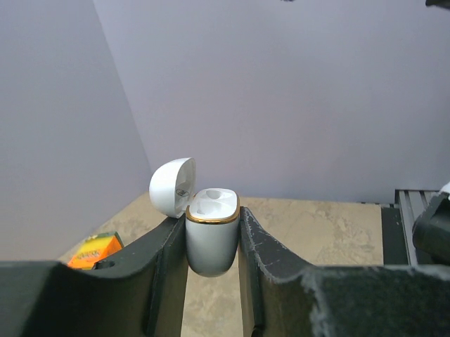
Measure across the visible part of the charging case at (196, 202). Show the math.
Actual span ≈ 5.0 cm
Opposite edges: (171, 160), (232, 262)
Apparent span = √((232 − 171)² + (262 − 160)²) = 119 px
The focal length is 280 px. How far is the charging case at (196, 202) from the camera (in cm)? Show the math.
Distance = focal length × actual span ÷ apparent span = 280 × 5.0 ÷ 119 = 11.8 cm
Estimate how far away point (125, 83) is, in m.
0.828
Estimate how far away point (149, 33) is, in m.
0.715
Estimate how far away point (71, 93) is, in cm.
69.5
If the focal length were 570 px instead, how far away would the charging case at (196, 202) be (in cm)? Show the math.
Distance = focal length × actual span ÷ apparent span = 570 × 5.0 ÷ 119 = 23.9 cm
